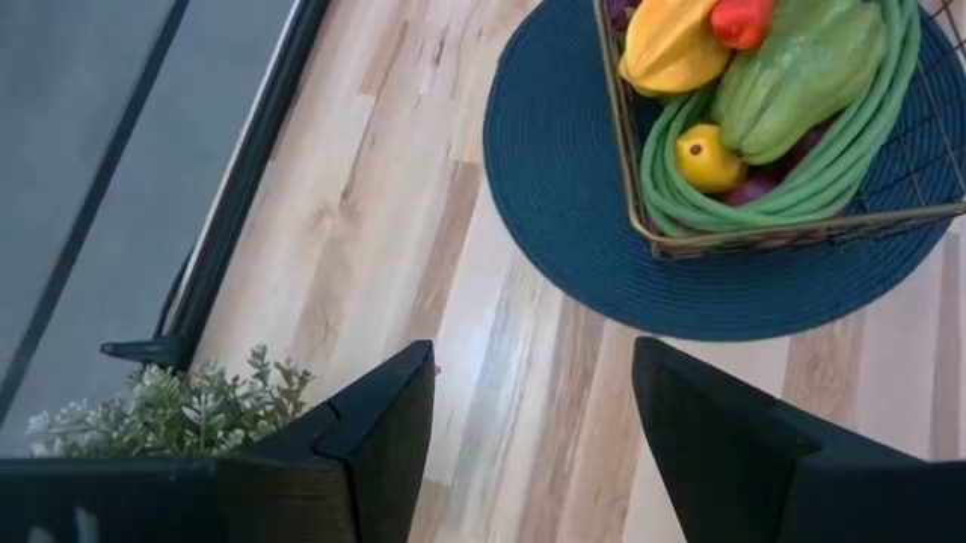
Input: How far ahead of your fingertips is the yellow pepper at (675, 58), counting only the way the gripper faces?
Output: Around 26.5 centimetres.
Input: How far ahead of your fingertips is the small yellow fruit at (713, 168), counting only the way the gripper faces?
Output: Around 23.2 centimetres.
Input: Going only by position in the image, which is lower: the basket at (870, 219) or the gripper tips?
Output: The gripper tips.
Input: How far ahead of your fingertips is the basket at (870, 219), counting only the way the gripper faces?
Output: Around 15.0 centimetres.
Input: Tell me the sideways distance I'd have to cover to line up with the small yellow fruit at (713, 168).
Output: Right 13.9 centimetres.
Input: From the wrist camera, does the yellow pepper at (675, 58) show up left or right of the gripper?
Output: Right.
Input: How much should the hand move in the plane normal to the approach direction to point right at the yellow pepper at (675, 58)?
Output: Right 11.7 centimetres, up 8.2 centimetres.
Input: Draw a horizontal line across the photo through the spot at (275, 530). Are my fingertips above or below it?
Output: Above.
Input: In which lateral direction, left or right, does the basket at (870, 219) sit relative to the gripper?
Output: Right.
